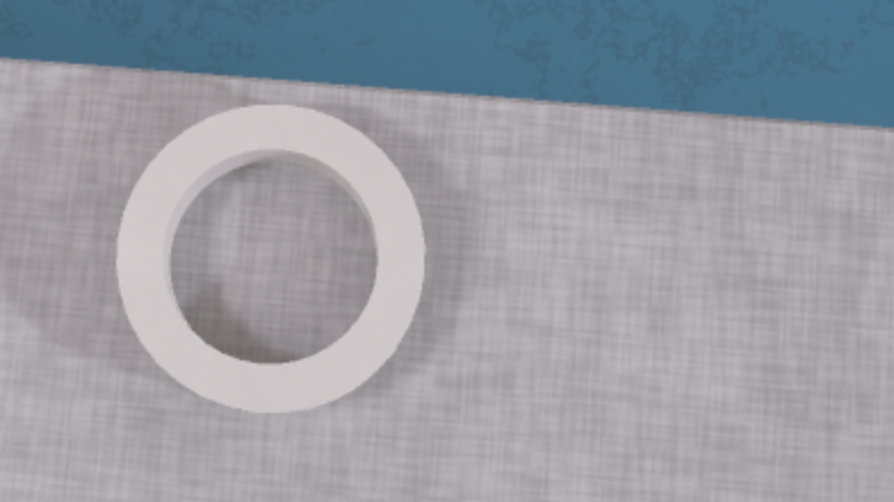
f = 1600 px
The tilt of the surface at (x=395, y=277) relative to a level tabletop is 0 deg.
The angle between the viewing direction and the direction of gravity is 8 deg.
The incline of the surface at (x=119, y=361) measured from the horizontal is 0 deg.
